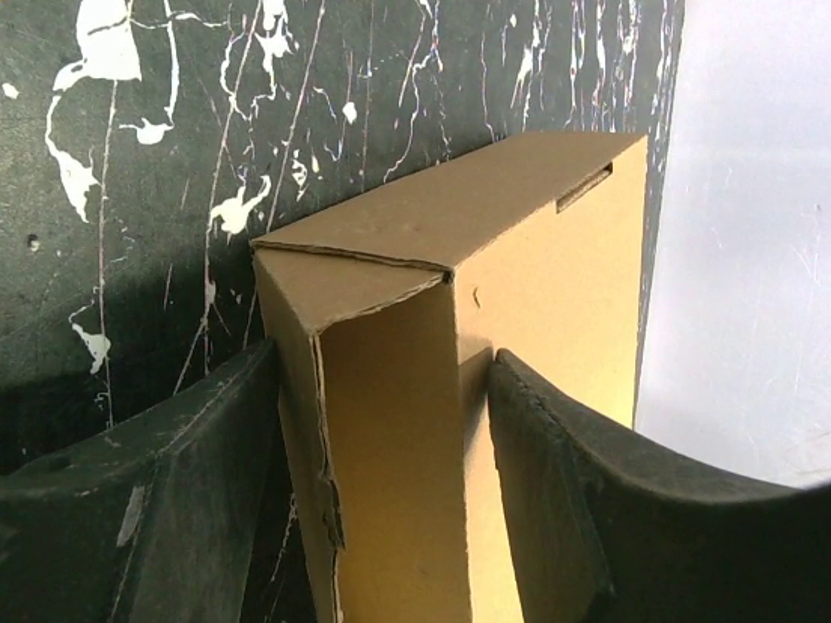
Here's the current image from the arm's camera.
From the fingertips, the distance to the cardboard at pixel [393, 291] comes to 3.4 cm.
